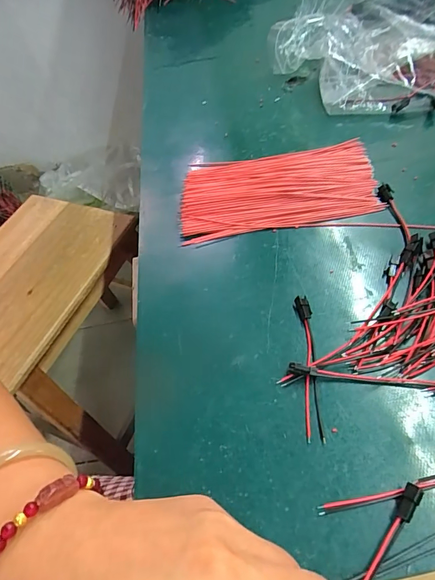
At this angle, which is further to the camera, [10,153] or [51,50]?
[10,153]

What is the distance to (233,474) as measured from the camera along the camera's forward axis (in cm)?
22.8

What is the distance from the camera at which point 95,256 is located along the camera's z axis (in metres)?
0.645

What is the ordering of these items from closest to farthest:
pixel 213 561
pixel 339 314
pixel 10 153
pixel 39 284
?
pixel 213 561
pixel 339 314
pixel 39 284
pixel 10 153

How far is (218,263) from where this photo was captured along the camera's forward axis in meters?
0.324

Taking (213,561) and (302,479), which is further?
(302,479)

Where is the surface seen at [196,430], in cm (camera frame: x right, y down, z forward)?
(-1.3, 9.0, 24.5)

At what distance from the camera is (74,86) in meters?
1.082

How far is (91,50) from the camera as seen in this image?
93.3cm

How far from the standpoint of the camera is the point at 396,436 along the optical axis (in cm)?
22.9

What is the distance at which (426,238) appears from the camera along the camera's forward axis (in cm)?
30.9

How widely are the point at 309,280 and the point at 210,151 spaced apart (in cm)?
20.5

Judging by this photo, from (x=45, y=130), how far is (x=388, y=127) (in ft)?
4.050

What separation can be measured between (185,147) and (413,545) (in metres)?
0.391

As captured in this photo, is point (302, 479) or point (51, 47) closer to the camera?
point (302, 479)

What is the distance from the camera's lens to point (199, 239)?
0.339 m

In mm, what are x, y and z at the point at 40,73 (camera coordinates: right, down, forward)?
(-505, -616, 1091)

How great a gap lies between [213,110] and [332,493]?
425 millimetres

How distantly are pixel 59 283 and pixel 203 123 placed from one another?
35.0 cm

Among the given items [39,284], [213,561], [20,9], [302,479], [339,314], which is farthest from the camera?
[20,9]

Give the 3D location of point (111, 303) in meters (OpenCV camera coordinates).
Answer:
(-0.322, 0.042, 1.165)

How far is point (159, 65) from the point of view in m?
0.558

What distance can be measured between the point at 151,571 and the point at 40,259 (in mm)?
625
